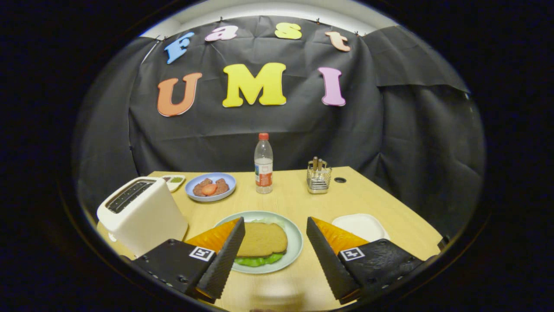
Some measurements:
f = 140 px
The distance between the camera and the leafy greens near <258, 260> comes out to 0.173 m.
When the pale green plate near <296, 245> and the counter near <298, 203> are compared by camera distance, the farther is the counter.
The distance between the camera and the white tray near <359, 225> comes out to 0.278 m.
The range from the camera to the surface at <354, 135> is 0.852 m.
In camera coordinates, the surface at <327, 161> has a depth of 0.896 m.
